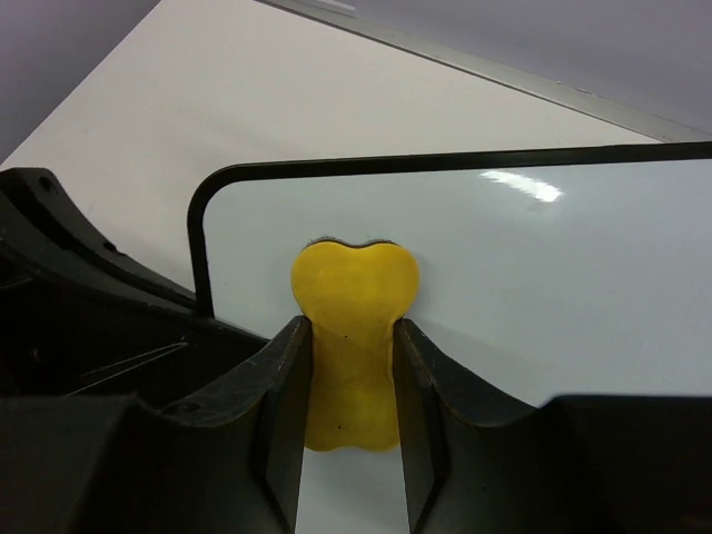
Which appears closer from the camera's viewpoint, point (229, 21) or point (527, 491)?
point (527, 491)

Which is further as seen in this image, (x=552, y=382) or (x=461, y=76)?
(x=461, y=76)

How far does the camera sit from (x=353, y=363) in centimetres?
14.1

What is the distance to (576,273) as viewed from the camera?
151 millimetres

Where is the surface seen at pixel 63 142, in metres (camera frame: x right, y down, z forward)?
(-0.237, -0.100, 0.354)

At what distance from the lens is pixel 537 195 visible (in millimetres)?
145

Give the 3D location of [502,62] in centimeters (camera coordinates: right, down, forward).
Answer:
(13.0, -17.7, 37.9)

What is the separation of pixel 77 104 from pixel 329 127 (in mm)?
223

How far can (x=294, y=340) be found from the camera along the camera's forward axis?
0.377 ft

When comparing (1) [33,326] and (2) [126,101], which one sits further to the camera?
(2) [126,101]

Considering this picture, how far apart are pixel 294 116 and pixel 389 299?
0.253 metres

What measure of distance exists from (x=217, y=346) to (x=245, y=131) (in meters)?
0.236

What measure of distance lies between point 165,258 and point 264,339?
0.180 meters

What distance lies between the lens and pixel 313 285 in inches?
5.41

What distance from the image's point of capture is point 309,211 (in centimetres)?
14.6

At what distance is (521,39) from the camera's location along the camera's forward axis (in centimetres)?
35.8

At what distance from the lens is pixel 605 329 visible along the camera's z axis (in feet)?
0.514
